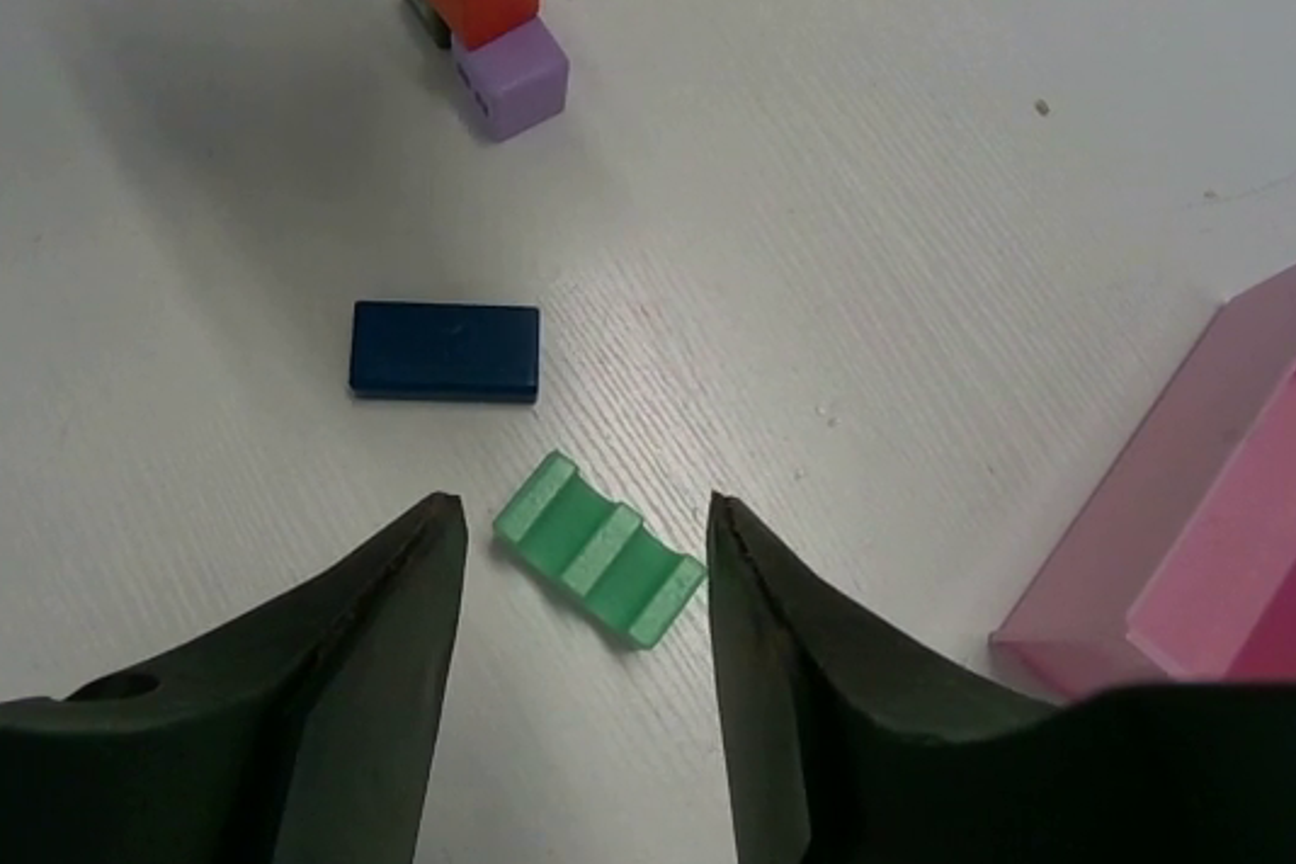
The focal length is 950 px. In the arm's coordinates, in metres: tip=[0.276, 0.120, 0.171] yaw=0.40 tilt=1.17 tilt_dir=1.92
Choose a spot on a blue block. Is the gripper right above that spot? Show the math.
Blue block: pixel (416, 350)
Spot straight below the gripper: (545, 605)
Error right in the picture ≈ -0.044 m
Error up in the picture ≈ 0.077 m
Picture right, in the arm's axes = (cos(yaw), sin(yaw)) = (cos(0.40), sin(0.40)) = (0.921, 0.389)
Picture up, in the arm's axes = (-sin(yaw), cos(yaw)) = (-0.389, 0.921)
Move = error right · picture right + error up · picture up = -0.044 · (0.921, 0.389) + 0.077 · (-0.389, 0.921) = (-0.070, 0.054) m
Target = tip + move = (0.276, 0.120) + (-0.070, 0.054) = (0.206, 0.174) m
Length of the move = √((-0.070)² + 0.054²) = 0.088 m
Lined up (within 0.02 m)? 0.088 ≥ 0.02, so no
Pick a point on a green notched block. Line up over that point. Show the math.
Green notched block: pixel (588, 544)
Spot straight below the gripper: (545, 605)
Error right in the picture ≈ 0.011 m
Error up in the picture ≈ 0.015 m
Picture right, in the arm's axes = (cos(yaw), sin(yaw)) = (cos(0.40), sin(0.40)) = (0.921, 0.389)
Picture up, in the arm's axes = (-sin(yaw), cos(yaw)) = (-0.389, 0.921)
Move = error right · picture right + error up · picture up = 0.011 · (0.921, 0.389) + 0.015 · (-0.389, 0.921) = (0.004, 0.018) m
Target = tip + move = (0.276, 0.120) + (0.004, 0.018) = (0.280, 0.138) m
Length of the move = √(0.004² + 0.018²) = 0.018 m
Lined up before the move (within 0.02 m)? 0.018 < 0.02, so yes
